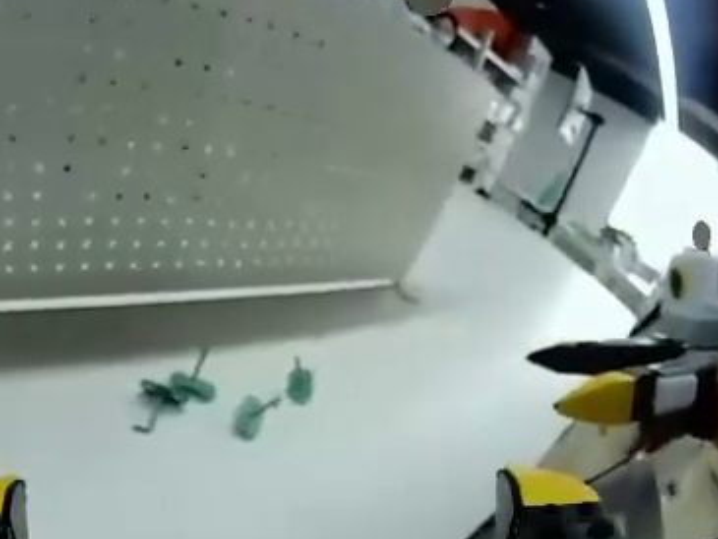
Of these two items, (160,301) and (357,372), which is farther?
(357,372)

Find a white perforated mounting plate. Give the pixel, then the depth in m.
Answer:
[154, 128], 0.311 m

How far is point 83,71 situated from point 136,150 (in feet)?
0.287

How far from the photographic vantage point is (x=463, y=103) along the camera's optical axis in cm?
55.8

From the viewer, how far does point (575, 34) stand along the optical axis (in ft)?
12.140

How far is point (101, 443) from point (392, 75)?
46.9 centimetres

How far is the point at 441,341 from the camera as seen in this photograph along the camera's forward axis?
630 mm

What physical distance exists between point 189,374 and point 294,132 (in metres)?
0.262

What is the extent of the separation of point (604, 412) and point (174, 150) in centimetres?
38.2

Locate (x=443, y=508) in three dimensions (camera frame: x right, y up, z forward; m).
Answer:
(0.095, -0.229, 0.360)

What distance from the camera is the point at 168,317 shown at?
410mm

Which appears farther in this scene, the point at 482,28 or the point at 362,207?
the point at 482,28

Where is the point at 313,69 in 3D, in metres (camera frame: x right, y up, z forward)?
(-0.036, 0.196, 0.379)

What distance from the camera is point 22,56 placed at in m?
0.200

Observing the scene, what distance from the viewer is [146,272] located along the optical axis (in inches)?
15.39

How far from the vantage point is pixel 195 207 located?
0.386 m

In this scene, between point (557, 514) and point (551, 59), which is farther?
point (551, 59)

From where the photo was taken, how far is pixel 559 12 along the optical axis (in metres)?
3.393

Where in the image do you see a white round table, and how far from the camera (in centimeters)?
[213, 532], 24.4 centimeters
